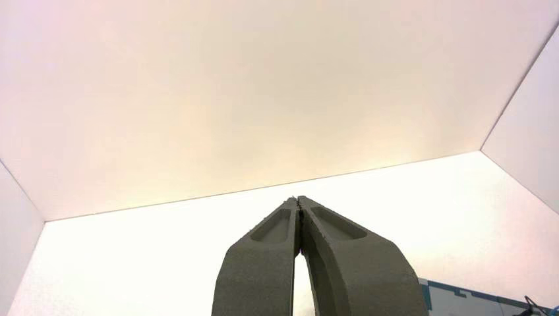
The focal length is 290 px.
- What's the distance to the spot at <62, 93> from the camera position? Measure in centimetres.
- 44.8 centimetres
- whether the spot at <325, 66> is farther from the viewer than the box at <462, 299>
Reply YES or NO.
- YES
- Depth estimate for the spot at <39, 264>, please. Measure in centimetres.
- 52.5 centimetres
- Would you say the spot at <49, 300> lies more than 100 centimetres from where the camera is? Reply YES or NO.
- NO
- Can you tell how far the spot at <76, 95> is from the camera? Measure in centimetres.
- 45.7 centimetres
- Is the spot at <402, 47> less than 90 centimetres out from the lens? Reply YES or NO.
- YES
